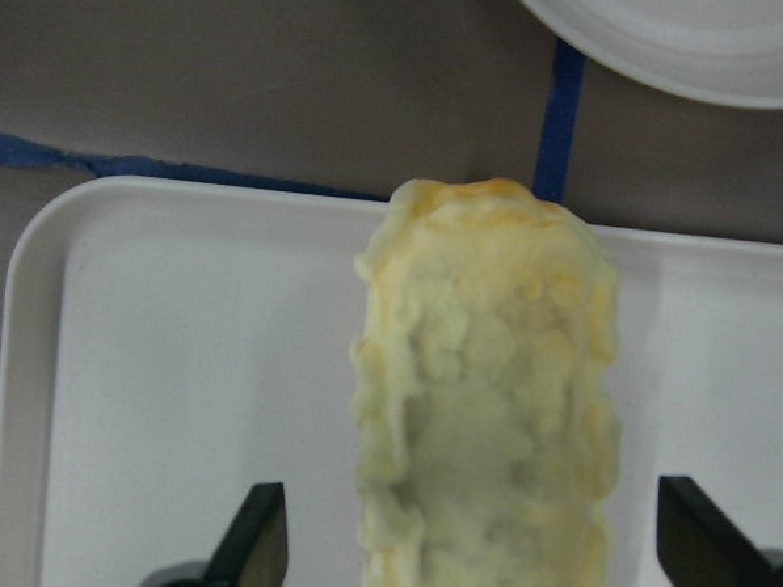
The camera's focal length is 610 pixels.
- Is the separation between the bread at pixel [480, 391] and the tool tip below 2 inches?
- yes
